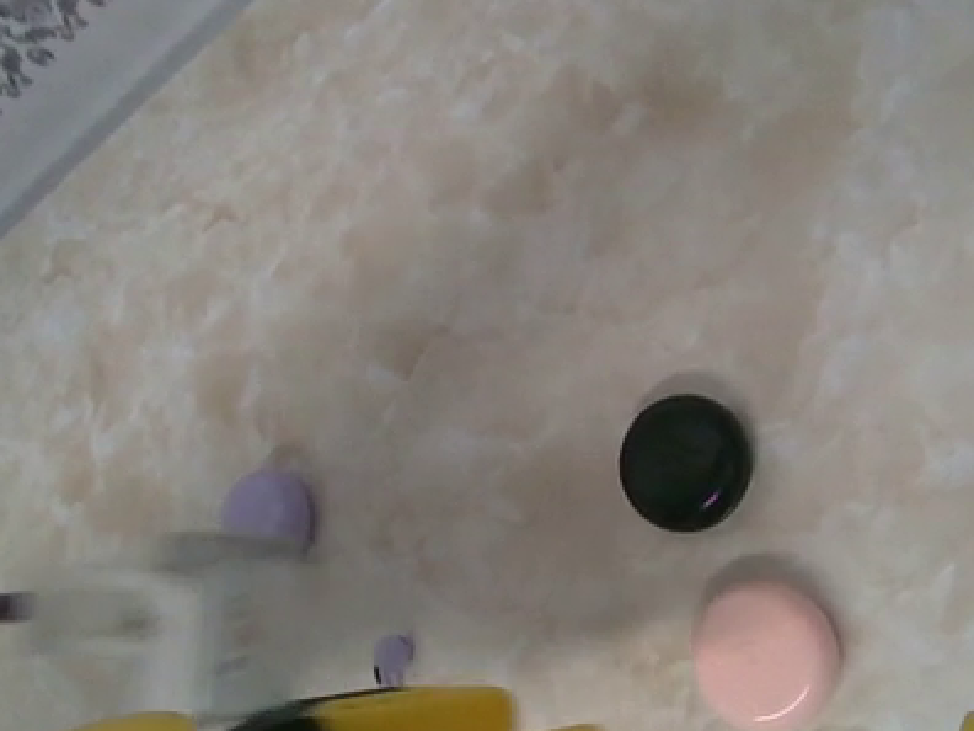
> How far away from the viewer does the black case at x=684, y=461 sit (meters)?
0.339 m
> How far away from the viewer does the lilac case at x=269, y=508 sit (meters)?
0.448 m
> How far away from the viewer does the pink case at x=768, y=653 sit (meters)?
0.311 m
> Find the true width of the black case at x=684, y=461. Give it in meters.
0.049 m
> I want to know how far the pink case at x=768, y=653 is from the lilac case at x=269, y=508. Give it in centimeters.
24.7 cm
